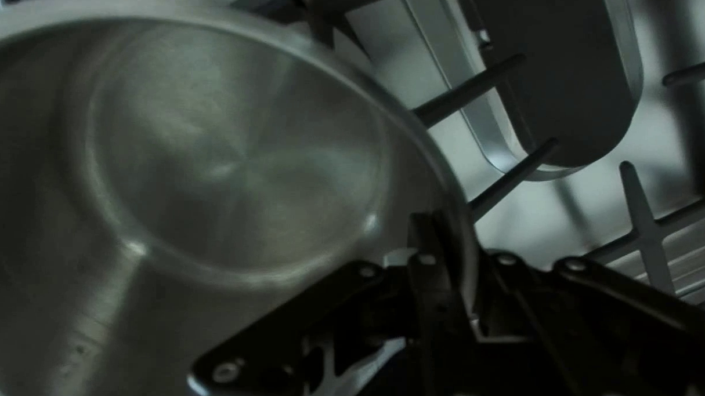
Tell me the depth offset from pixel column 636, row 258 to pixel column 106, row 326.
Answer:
-13.9 centimetres
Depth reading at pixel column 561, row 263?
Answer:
12.2 centimetres
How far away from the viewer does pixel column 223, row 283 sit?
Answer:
22.6 centimetres
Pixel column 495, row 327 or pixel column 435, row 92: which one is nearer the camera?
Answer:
pixel column 495, row 327
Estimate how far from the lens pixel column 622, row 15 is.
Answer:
24.8 centimetres
